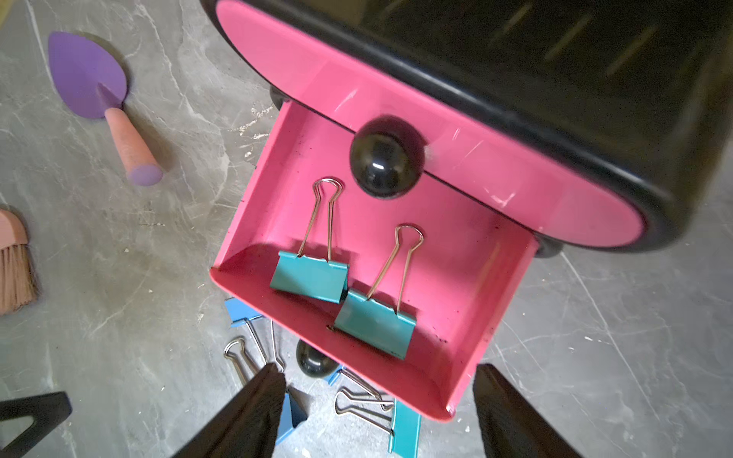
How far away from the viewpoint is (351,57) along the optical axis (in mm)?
81

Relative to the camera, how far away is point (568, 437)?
22.4cm

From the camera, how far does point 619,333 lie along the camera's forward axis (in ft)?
0.756

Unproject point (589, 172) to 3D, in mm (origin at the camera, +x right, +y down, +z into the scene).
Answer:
(58, -15, 70)

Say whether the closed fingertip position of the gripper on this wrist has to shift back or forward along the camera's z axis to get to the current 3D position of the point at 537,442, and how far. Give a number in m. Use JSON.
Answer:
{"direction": "back", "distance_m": 0.035}

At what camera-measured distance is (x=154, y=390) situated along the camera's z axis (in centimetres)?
25.4

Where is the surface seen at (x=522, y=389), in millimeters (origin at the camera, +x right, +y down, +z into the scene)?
(133, 133, 231)

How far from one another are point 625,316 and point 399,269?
22.0 centimetres

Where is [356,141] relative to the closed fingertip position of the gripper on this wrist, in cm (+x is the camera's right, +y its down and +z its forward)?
(-0.7, -8.2, 0.3)

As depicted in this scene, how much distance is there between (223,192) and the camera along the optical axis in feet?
0.892

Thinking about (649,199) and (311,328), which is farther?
(311,328)

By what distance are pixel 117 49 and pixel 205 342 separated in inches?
13.16

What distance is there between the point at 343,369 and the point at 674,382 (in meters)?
0.290

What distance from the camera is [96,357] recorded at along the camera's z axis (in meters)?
0.263

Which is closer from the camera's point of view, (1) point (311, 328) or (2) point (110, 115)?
(1) point (311, 328)

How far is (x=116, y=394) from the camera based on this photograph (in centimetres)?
25.7

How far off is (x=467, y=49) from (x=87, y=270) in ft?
1.307

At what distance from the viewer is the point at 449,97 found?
7.5 centimetres

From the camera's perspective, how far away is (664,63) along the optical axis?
0.065 m

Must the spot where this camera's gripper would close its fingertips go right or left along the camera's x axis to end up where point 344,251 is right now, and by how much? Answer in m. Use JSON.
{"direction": "left", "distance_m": 0.022}

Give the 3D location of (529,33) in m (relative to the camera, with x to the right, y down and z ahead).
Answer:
(0.042, -0.050, 0.070)

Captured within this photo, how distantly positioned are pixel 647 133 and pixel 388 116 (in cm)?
7.3

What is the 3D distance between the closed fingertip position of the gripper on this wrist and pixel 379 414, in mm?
179

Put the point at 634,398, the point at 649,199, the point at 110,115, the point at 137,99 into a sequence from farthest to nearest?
the point at 137,99
the point at 110,115
the point at 634,398
the point at 649,199

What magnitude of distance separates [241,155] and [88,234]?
18.6cm

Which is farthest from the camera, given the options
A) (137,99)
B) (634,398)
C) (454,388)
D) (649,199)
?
(137,99)

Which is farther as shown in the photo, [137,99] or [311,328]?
[137,99]
